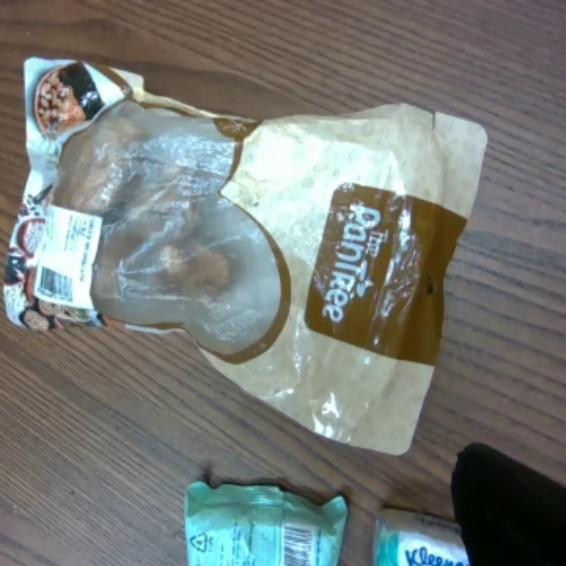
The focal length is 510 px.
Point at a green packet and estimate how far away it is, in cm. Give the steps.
Pixel: (257, 525)
Edges: (186, 523), (345, 523)
Size in the image = 345 - 186 = 159 px
Physical size ≈ 7.8 cm
Depth = focal length · physical size / size in the image = 510 · 7.8 / 159 = 25.0 cm
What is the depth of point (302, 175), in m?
0.225
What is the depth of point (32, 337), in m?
0.301
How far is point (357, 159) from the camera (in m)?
0.220
